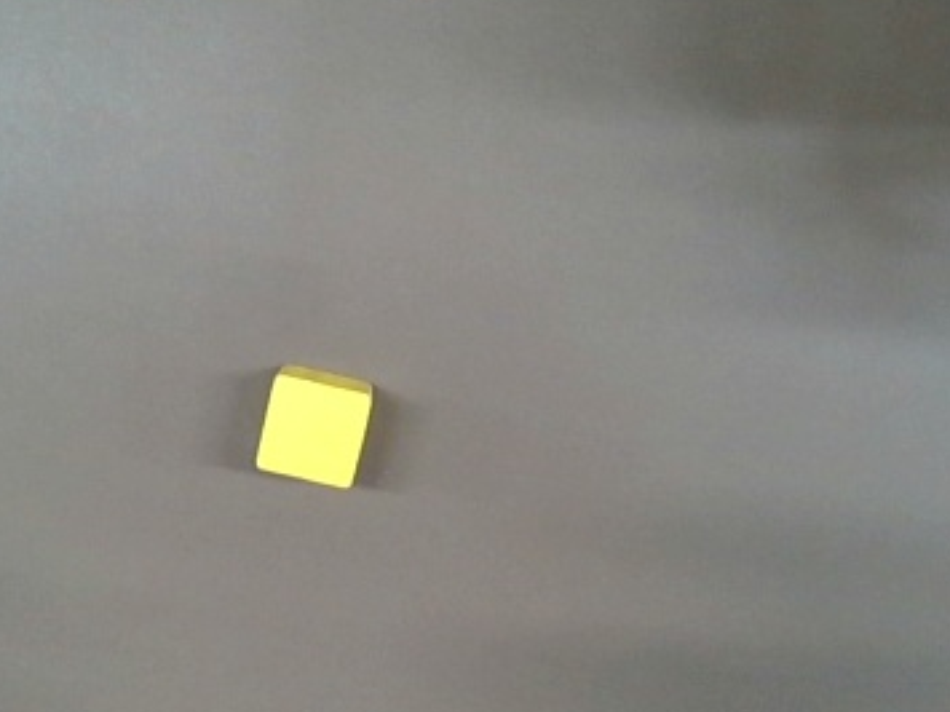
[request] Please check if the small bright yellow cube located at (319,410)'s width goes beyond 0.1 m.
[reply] Nope
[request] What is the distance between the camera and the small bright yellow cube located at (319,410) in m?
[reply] About 0.517 m
